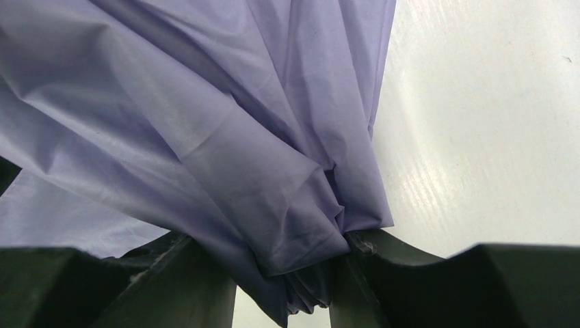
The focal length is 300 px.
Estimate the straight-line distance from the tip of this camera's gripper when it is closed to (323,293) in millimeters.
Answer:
57

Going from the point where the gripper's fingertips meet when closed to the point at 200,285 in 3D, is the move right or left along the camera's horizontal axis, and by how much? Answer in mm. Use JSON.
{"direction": "left", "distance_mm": 21}

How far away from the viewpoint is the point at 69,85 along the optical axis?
8.5cm

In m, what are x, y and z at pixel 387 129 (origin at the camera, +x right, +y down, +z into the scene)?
(0.054, -0.018, 0.159)

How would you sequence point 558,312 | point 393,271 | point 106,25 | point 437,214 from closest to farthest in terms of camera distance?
point 558,312
point 393,271
point 106,25
point 437,214

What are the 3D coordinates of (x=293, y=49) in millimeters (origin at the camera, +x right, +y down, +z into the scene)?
(2, -37, 96)

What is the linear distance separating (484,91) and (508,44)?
0.02 m

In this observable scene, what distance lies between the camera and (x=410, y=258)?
0.227 feet

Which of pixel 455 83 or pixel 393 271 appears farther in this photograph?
pixel 455 83

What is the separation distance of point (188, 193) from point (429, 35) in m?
0.13

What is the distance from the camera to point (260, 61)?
91mm

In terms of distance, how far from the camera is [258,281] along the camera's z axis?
0.09m

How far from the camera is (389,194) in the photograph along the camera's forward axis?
0.559 ft

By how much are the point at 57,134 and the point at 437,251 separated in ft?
0.64

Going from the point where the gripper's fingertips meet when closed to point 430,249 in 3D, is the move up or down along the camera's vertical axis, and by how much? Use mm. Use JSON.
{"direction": "down", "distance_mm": 35}

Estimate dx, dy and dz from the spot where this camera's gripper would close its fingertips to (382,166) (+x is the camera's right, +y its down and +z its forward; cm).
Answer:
(5.6, -1.6, 1.6)

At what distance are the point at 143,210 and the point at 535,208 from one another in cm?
19.6

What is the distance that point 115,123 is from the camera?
86 mm

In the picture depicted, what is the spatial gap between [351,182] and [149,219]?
0.06 metres

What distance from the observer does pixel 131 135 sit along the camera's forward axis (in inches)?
3.35

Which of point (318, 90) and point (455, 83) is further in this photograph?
point (455, 83)

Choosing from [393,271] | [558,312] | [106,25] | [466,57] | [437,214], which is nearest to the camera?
[558,312]

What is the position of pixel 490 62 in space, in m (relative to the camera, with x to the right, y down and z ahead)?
(0.099, -0.049, 0.143)

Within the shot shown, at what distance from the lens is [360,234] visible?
0.09 meters

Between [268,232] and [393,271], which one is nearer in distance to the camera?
[393,271]

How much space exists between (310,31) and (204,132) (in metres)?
0.05

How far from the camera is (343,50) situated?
0.316ft
